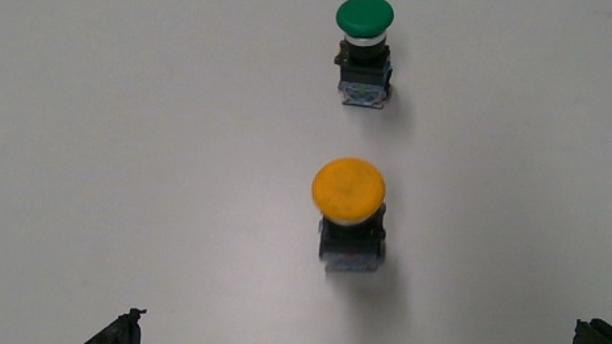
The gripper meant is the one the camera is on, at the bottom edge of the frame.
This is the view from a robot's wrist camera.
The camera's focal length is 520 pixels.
the yellow button forward offset from the jaw tips along the approach axis ... 16.1 cm.
the yellow button lateral offset from jaws ... Right: 1.2 cm.
